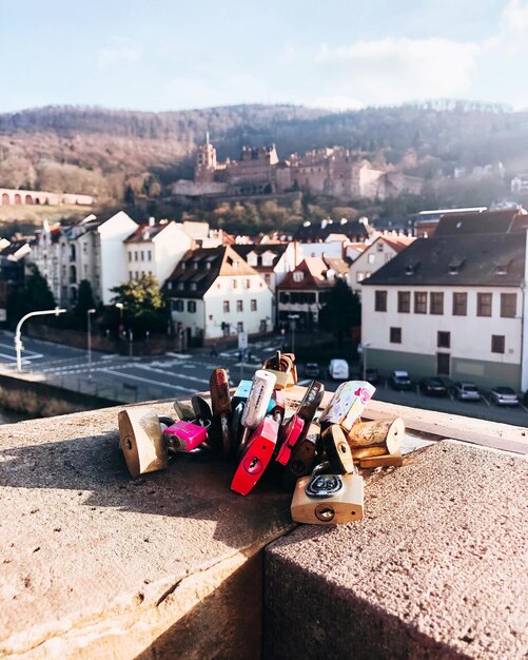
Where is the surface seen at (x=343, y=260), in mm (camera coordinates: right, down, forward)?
(6010, -5249, 50344)

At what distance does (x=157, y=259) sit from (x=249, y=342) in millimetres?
8314

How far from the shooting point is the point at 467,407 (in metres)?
25.0

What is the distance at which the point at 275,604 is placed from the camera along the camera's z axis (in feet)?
12.4

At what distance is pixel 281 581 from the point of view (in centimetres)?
376

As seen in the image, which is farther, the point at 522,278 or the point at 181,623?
the point at 522,278

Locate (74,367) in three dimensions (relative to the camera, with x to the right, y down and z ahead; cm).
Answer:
(-1021, 201, 3562)

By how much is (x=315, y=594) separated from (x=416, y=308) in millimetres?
26954

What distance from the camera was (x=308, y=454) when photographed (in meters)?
4.49

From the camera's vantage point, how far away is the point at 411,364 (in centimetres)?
3014

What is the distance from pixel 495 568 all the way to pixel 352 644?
2.87ft

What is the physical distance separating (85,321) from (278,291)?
13.2 metres

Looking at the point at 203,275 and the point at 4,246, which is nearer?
the point at 203,275

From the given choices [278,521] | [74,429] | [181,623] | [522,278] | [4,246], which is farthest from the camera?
[4,246]

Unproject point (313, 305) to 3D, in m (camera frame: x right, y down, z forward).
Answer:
(3.29, -1.64, 43.97)

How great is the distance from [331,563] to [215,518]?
87 cm

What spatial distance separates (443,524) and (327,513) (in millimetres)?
708

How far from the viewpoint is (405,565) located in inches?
142

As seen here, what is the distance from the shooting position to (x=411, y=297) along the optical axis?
29.8m

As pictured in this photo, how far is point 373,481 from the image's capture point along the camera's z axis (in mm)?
4750

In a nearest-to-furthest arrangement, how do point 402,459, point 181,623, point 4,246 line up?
1. point 181,623
2. point 402,459
3. point 4,246

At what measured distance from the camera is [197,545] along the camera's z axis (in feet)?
12.6
